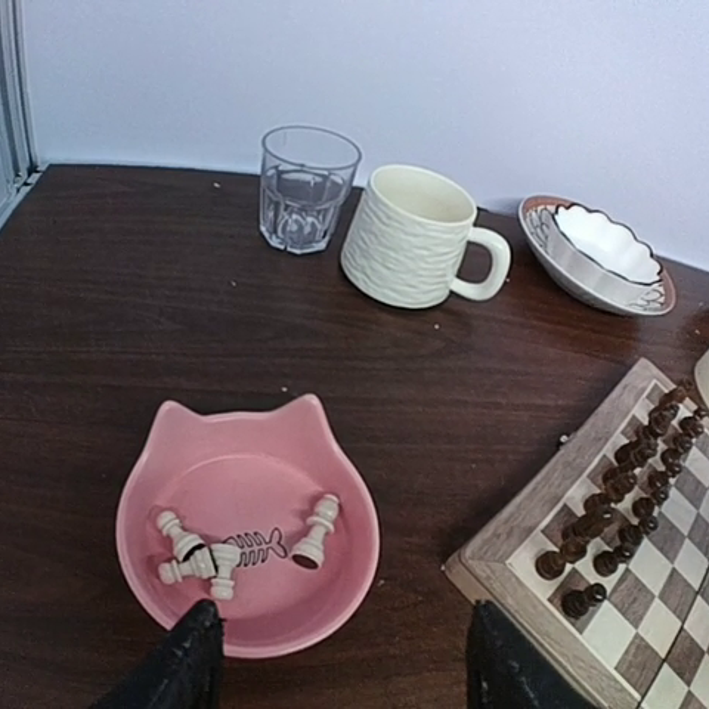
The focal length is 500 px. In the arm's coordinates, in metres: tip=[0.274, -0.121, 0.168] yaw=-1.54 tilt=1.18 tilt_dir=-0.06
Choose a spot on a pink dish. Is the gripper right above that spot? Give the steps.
Pink dish: pixel (144, 495)
Going straight down, the gripper lands at: (277, 691)
Offset right in the picture ≈ -0.077 m
Offset up in the picture ≈ 0.086 m
Picture right, in the arm's axes = (cos(yaw), sin(yaw)) = (cos(-1.54), sin(-1.54)) = (0.031, -1.000)
Picture up, in the arm's axes = (-sin(yaw), cos(yaw)) = (1.000, 0.031)
Move = offset right · picture right + offset up · picture up = -0.077 · (0.031, -1.000) + 0.086 · (1.000, 0.031) = (0.084, 0.080) m
Target = tip + move = (0.274, -0.121) + (0.084, 0.080) = (0.358, -0.041) m
Length of the move = √(0.084² + 0.080²) = 0.116 m
Lined up (within 0.02 m)? 0.116 ≥ 0.02, so no
